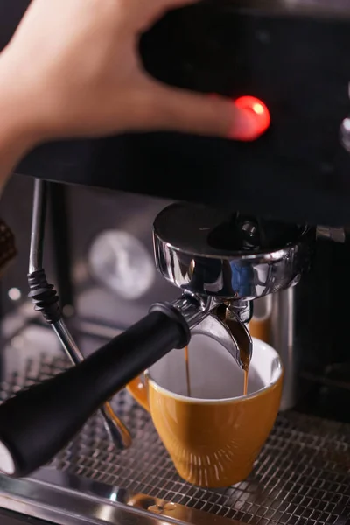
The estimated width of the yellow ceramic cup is 7 cm.
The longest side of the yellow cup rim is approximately 6 cm.
